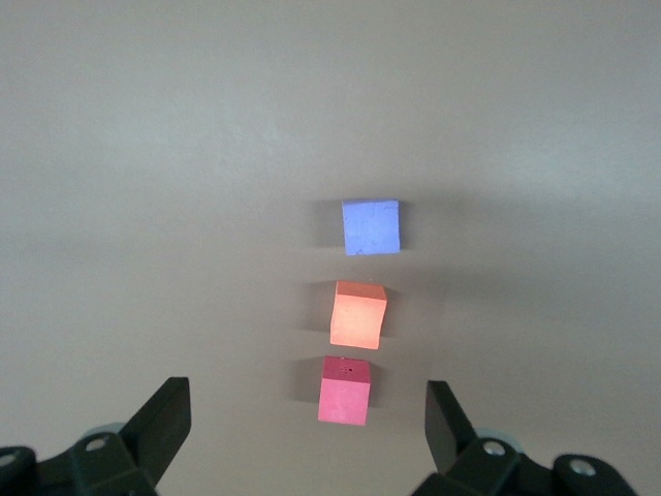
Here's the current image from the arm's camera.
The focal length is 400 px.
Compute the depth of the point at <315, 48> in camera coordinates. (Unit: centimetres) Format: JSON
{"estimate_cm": 46.9}
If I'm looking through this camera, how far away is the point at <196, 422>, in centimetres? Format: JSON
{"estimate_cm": 57.4}
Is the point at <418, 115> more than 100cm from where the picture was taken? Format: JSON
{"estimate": false}
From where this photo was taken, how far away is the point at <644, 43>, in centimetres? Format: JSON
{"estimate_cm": 45.9}
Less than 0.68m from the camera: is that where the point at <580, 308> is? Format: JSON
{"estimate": true}
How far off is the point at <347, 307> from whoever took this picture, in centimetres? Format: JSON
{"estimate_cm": 47.1}
